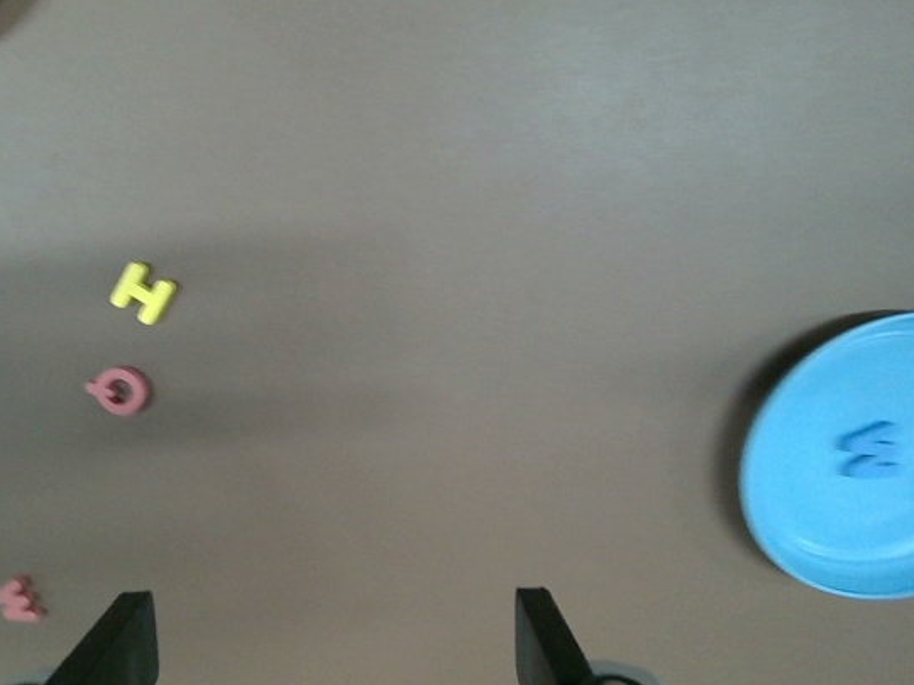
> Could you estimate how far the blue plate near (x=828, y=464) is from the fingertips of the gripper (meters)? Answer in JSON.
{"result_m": 0.413}
